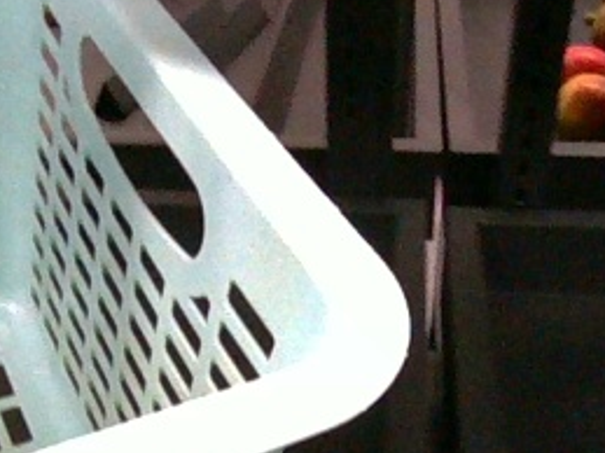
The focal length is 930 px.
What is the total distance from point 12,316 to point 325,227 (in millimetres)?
269

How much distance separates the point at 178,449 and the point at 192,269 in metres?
0.117

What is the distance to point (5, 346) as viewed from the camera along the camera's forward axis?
1.429 ft

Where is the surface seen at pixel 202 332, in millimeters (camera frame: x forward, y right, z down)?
(282, -31, 33)

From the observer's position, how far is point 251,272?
0.243 metres

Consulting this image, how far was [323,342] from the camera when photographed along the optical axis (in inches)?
7.77

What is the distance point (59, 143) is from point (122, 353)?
0.295 ft

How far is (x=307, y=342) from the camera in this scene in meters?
0.214

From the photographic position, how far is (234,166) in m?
0.249

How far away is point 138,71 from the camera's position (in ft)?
0.963

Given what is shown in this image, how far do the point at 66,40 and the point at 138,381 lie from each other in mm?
128

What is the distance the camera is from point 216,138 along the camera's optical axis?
0.850 feet

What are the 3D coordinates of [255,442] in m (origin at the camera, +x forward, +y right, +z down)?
(0.172, -0.009, 0.041)

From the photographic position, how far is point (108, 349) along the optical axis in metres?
0.355

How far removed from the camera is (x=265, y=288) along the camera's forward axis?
236 mm

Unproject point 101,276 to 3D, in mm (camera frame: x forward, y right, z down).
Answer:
(349, -76, 19)
